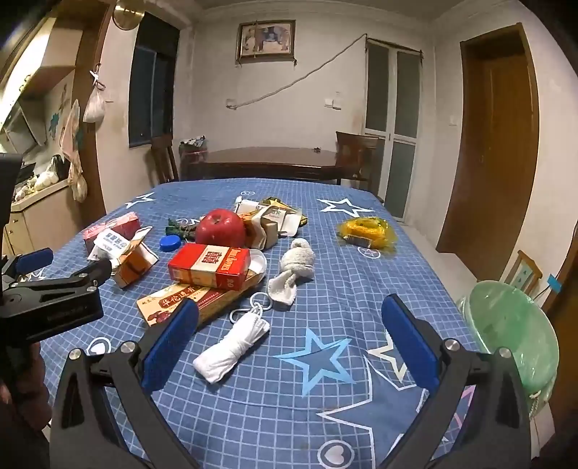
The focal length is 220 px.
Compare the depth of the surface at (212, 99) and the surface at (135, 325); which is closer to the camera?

surface at (135, 325)

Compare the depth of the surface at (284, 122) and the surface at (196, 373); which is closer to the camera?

surface at (196, 373)

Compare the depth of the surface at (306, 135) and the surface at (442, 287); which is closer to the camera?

surface at (442, 287)

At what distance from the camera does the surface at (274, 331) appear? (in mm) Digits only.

213

